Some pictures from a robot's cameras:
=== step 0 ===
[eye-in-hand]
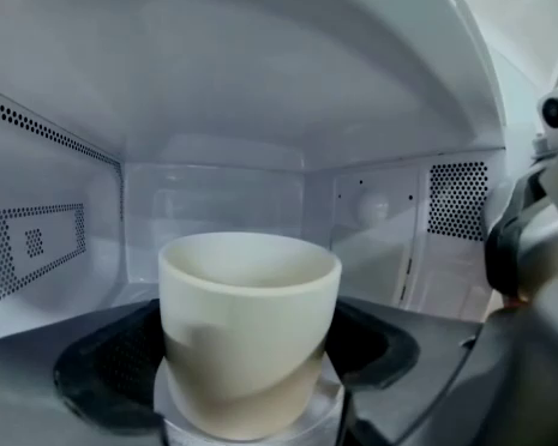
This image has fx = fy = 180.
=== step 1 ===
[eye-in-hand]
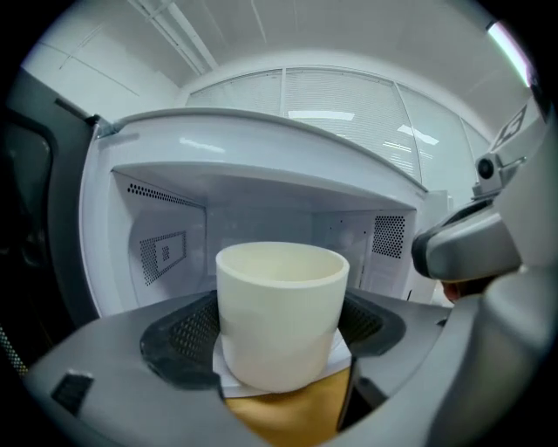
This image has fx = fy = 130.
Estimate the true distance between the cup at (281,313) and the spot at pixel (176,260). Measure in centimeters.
24.9 centimetres
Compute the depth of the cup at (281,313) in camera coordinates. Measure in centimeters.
4.3 centimetres
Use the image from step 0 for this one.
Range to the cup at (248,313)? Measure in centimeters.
5.3 centimetres
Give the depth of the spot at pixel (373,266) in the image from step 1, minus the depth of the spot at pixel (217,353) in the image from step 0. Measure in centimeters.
12.1 centimetres
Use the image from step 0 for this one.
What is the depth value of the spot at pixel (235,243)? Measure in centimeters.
9.6 centimetres
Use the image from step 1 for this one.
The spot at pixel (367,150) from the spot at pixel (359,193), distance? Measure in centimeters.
3.5 centimetres
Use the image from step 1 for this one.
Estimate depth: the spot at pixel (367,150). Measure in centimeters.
8.1 centimetres
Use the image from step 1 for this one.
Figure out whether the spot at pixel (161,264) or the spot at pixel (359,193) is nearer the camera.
The spot at pixel (359,193)
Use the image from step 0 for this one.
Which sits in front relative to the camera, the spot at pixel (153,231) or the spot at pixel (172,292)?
The spot at pixel (172,292)
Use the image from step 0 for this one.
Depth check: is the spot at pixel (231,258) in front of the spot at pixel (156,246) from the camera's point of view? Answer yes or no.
Yes
